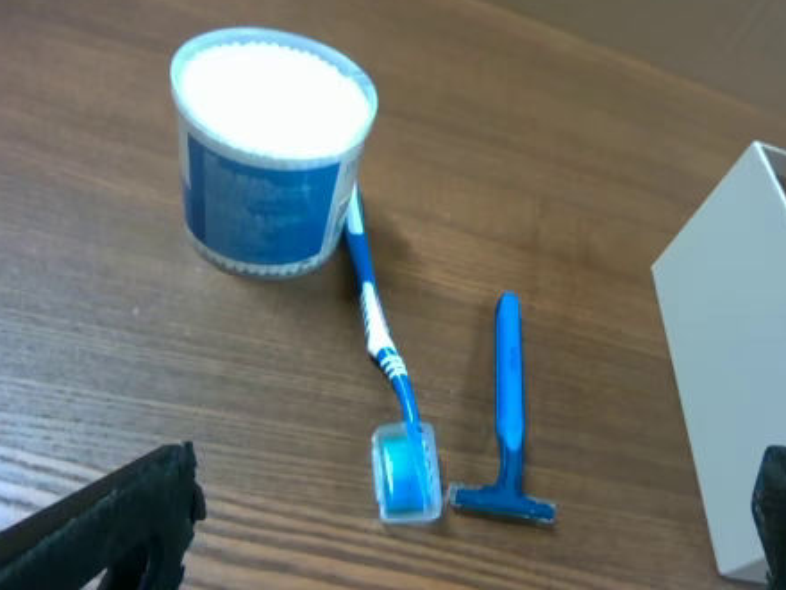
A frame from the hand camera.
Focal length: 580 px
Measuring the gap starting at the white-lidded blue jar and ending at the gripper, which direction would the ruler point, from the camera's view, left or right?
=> right
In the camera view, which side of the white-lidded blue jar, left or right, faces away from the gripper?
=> left
